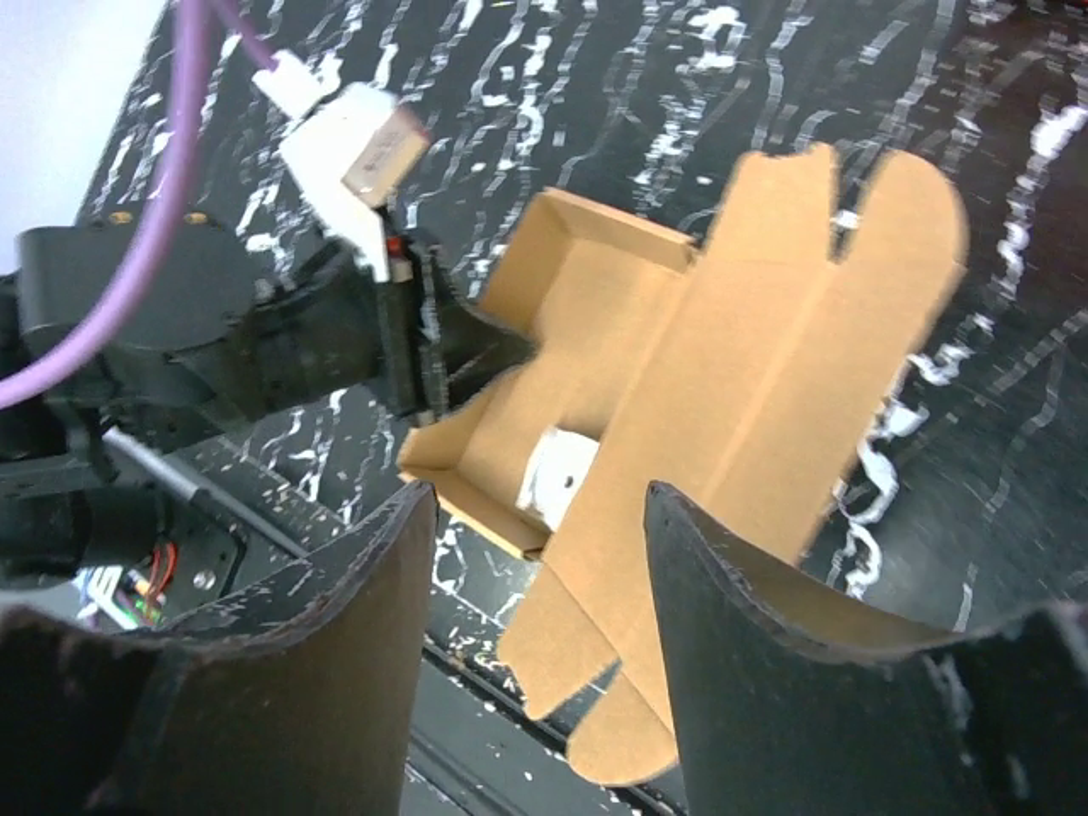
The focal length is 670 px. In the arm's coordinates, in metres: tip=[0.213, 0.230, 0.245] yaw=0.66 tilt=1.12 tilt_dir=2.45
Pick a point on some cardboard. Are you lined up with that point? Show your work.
Cardboard: pixel (726, 373)
Going straight down, the gripper lands at: (728, 531)
Error right in the image ≈ 0.019 m
Error up in the image ≈ 0.061 m
Image right, in the arm's axes = (cos(yaw), sin(yaw)) = (cos(0.66), sin(0.66)) = (0.790, 0.613)
Image up, in the arm's axes = (-sin(yaw), cos(yaw)) = (-0.613, 0.790)
Move = error right · image right + error up · image up = 0.019 · (0.790, 0.613) + 0.061 · (-0.613, 0.790) = (-0.022, 0.060) m
Target = tip + move = (0.213, 0.230) + (-0.022, 0.060) = (0.191, 0.290) m
Distance to move = √((-0.022)² + 0.060²) = 0.064 m
Lined up (within 0.02 m)? 0.064 ≥ 0.02, so no
